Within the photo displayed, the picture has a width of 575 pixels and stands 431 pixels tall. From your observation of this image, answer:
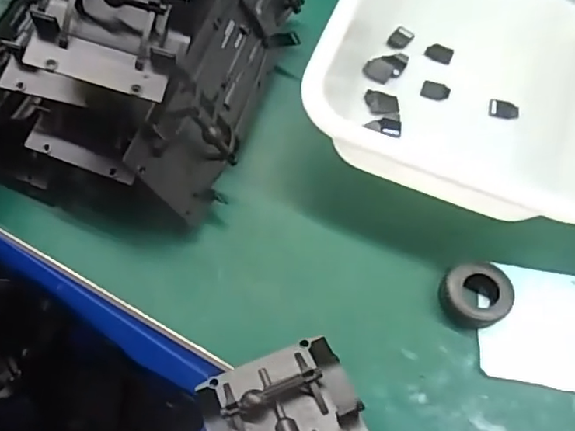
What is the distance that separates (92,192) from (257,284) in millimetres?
123

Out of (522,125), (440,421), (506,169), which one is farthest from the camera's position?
(522,125)

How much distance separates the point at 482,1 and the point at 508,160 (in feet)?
0.48

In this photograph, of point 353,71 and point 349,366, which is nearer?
point 349,366

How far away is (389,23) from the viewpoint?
1.388 ft

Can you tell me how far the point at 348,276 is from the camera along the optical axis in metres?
0.33

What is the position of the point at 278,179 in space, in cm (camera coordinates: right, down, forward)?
(-0.9, -2.2, 36.1)

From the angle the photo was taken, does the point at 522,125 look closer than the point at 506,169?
No

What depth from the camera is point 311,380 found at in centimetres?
25.5

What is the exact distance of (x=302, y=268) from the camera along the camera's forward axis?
33.2 centimetres

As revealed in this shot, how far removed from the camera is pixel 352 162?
1.210 ft

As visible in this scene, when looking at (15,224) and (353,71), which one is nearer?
(15,224)

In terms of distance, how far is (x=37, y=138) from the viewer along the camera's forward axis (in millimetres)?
306

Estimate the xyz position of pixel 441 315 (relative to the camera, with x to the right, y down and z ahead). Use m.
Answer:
(0.087, 0.060, 0.330)

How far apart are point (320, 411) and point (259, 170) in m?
0.17

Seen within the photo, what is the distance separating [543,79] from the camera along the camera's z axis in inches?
16.44

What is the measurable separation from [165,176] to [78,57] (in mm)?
80

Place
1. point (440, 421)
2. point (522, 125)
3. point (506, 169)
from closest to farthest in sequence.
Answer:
1. point (440, 421)
2. point (506, 169)
3. point (522, 125)

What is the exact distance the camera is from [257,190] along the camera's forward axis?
14.00 inches

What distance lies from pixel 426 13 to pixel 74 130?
275 millimetres

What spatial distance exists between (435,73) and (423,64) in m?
0.01

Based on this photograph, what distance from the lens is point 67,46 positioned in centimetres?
27.2

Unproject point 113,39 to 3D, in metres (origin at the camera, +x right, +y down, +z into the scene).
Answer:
(-0.095, -0.093, 0.286)
